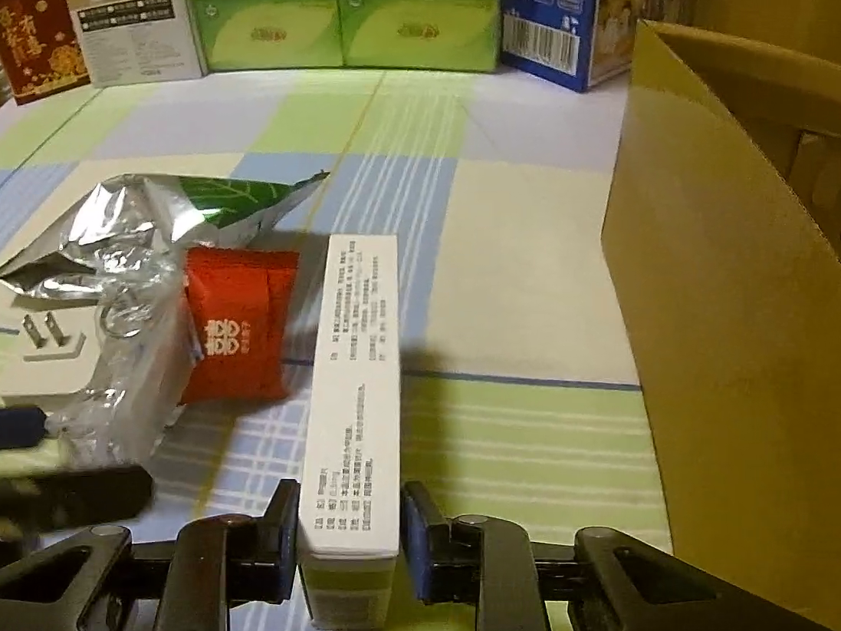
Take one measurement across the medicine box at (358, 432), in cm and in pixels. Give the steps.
True span ~ 2.1 cm
Edges: (307, 432), (399, 432)
Apparent span = 399 - 307 = 92 px
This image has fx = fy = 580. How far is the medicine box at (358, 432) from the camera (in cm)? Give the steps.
Depth = focal length * true span / apparent span = 580 * 2.1 / 92 = 13.2 cm
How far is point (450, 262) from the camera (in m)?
0.294
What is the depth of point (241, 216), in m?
0.240
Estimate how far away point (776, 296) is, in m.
0.117
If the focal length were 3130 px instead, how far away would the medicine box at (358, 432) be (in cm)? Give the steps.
Depth = focal length * true span / apparent span = 3130 * 2.1 / 92 = 71.4 cm
